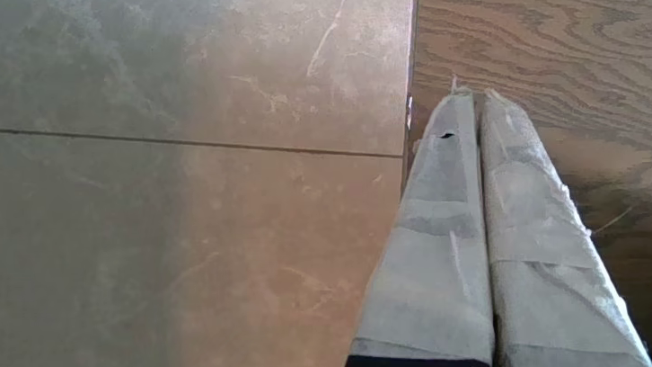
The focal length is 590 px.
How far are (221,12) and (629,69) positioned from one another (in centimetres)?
41.7

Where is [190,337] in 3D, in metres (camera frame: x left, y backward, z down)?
(0.136, -0.650, 0.160)

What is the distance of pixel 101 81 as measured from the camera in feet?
2.078

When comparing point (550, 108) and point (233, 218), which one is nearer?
point (550, 108)

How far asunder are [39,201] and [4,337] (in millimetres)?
160

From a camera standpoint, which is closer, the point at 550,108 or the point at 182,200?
the point at 550,108

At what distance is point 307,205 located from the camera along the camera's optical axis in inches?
23.88

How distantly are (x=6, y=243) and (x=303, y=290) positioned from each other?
1.069 ft

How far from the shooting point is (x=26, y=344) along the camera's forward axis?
0.699 meters

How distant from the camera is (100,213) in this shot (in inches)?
25.70

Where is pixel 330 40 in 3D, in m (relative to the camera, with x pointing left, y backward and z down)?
(-0.006, -0.585, -0.144)

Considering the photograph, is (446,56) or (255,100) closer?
(446,56)

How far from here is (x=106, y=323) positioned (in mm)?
670

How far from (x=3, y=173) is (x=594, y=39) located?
2.069 ft

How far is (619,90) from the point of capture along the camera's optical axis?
0.537m

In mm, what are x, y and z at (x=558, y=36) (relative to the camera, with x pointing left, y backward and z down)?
(-232, -542, -146)

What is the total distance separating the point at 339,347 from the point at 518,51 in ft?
1.162

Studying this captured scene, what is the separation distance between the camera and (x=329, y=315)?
61.5 centimetres

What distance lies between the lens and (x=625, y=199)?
1.803 feet

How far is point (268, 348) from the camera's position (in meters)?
0.634

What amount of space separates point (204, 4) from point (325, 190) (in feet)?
0.737
